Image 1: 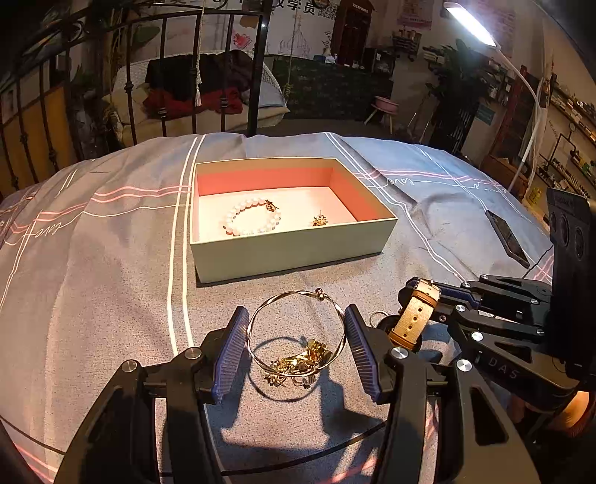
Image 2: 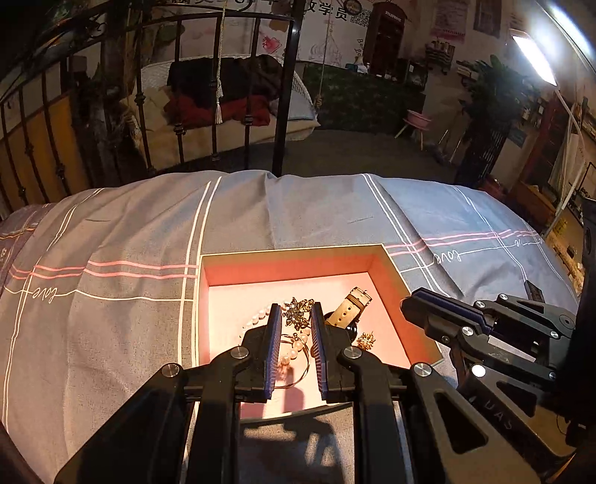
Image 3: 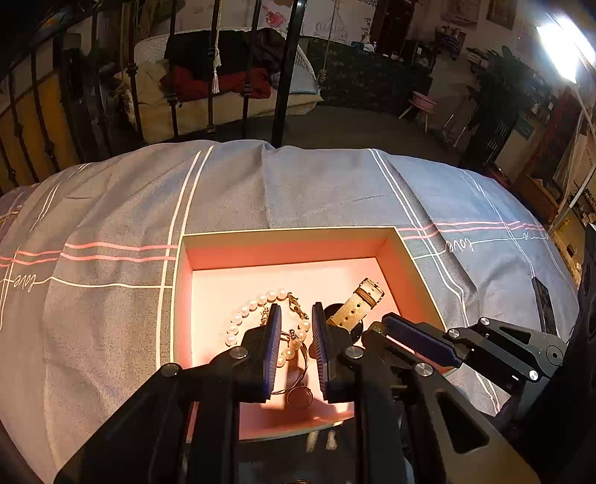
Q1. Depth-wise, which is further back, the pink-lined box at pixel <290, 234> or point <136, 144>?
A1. point <136, 144>

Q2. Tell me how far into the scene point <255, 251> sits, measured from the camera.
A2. about 0.196 m

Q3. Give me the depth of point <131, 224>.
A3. about 0.200 m

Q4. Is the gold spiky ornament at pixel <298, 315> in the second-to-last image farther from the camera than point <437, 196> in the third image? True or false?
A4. false

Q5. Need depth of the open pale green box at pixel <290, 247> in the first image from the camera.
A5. about 0.193 m

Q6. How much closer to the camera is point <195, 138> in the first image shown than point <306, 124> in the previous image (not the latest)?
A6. 0.825 m

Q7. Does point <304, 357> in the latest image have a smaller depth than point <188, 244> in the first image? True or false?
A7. true

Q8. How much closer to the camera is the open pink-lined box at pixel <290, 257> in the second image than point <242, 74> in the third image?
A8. 0.689 m

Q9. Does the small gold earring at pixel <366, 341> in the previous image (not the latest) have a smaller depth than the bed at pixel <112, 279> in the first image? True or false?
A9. false

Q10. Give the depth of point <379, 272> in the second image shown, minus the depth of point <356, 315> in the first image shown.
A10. 0.151 m

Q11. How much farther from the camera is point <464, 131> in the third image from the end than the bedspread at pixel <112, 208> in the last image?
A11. 1.718 m

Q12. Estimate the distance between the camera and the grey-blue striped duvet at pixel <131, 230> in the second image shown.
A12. about 0.246 m

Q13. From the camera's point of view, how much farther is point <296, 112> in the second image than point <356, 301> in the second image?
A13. about 0.984 m

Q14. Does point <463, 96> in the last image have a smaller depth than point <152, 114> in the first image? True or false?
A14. false

